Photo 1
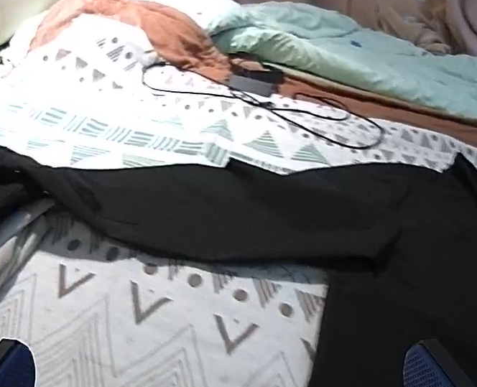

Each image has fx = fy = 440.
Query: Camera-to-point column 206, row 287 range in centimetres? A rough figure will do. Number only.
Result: 42
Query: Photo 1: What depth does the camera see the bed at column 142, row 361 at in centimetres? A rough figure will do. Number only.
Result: 33
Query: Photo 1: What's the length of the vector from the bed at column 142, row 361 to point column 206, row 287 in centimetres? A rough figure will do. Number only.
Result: 11
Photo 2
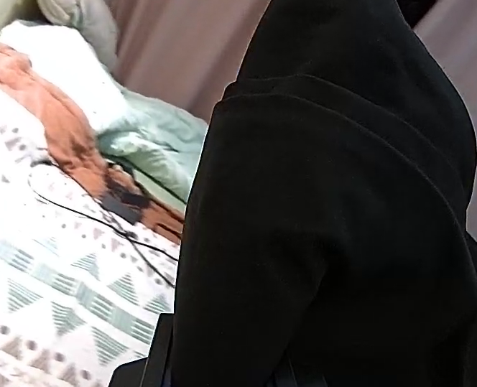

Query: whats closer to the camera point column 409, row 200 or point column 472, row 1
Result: point column 409, row 200
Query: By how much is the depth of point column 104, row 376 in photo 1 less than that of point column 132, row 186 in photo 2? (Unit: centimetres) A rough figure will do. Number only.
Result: 80
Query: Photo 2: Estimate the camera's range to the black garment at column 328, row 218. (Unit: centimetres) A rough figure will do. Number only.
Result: 11
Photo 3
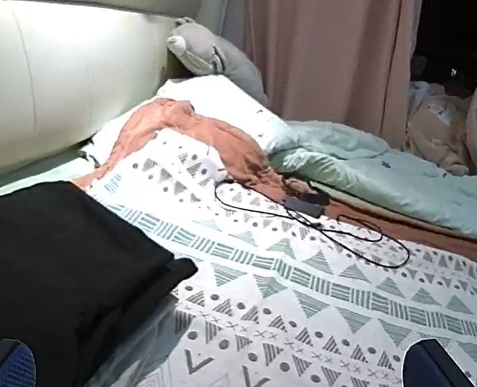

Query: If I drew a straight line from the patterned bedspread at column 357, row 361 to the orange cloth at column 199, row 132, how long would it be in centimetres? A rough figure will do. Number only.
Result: 78
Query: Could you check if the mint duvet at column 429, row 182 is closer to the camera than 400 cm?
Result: yes
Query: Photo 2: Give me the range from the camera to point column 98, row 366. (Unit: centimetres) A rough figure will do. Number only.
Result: 60
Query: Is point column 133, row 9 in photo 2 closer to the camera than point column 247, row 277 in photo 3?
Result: no
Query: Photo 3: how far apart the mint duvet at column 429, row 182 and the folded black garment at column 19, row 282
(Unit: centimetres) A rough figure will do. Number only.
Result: 150
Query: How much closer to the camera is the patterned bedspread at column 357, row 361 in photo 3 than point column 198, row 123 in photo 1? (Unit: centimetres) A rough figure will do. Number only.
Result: 11
